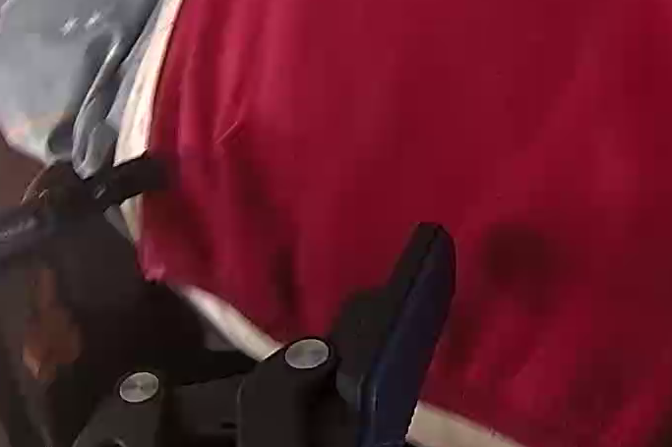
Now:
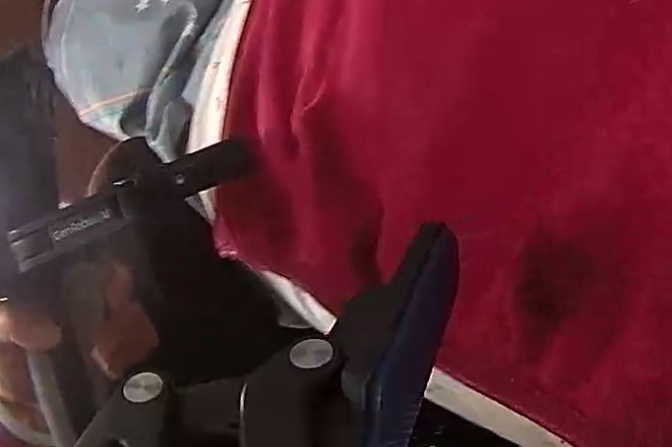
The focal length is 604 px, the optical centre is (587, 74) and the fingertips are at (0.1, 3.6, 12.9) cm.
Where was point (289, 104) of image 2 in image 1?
[211, 125]
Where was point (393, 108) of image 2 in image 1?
[311, 130]
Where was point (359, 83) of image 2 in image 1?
[278, 105]
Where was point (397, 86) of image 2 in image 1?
[315, 109]
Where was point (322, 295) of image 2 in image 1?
[246, 312]
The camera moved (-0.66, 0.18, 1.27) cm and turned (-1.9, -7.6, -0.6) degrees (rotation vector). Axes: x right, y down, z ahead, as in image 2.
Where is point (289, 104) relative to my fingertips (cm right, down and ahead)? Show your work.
In image 1: (211, 125)
Lens distortion: too large to triangulate
Depth: about 25.7 cm
Right of the camera: about -13.9 cm
Down from the camera: about 1.4 cm
From the fingertips = (right, down, depth) - fingertips = (-13.9, 1.4, 25.7) - (0.1, 3.6, 12.9) = (-14.0, -2.2, 12.8) cm
Would the fingertips close on that exact spot? no
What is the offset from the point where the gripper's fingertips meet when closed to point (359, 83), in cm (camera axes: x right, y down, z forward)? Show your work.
In image 1: (278, 105)
Lens distortion: too large to triangulate
Depth: about 21.6 cm
Right of the camera: about -8.6 cm
Down from the camera: about 0.3 cm
From the fingertips = (right, down, depth) - fingertips = (-8.6, 0.3, 21.6) - (0.1, 3.6, 12.9) = (-8.7, -3.3, 8.7) cm
Would the fingertips close on that exact spot? no
